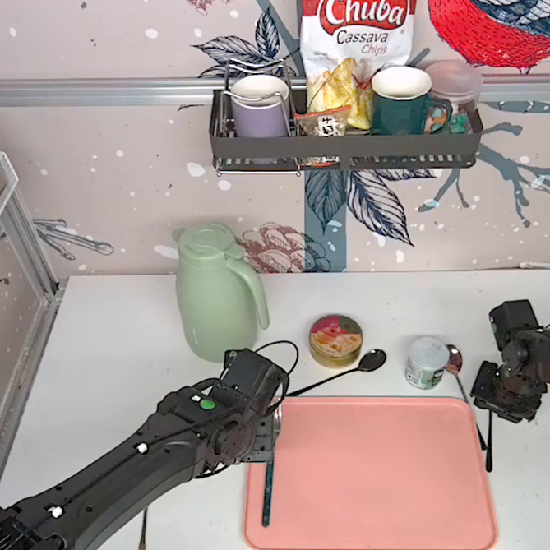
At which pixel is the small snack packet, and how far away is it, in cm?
(334, 122), 85.9 cm
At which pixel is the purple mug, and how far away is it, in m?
(259, 102), 0.805 m
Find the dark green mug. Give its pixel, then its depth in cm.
(404, 99), 81.7 cm
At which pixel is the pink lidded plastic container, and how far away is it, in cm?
(461, 83), 86.1 cm
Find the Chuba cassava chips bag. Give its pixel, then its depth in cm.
(361, 11), 80.6 cm
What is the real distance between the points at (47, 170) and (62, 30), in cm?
26.7
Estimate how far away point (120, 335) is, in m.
1.147
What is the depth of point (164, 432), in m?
0.573
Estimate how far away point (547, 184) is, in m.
1.155
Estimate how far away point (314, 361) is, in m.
1.103
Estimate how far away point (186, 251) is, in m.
0.947
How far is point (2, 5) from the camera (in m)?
0.868
